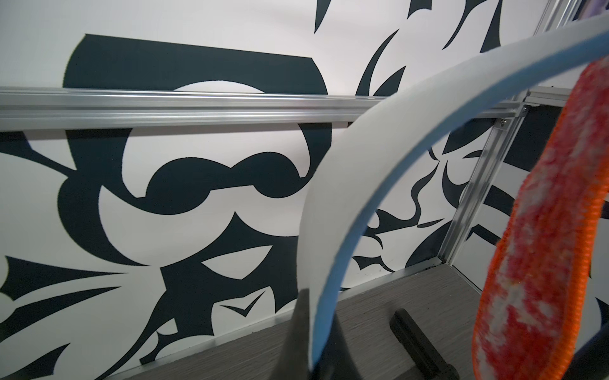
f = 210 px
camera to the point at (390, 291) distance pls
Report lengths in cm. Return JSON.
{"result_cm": 52.3}

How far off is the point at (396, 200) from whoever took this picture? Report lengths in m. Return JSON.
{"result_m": 0.484}

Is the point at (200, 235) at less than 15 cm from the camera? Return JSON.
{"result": false}

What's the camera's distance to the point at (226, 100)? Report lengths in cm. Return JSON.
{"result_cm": 24.4}

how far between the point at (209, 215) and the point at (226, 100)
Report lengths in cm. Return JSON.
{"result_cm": 16.7}

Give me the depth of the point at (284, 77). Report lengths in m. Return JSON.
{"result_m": 0.279}

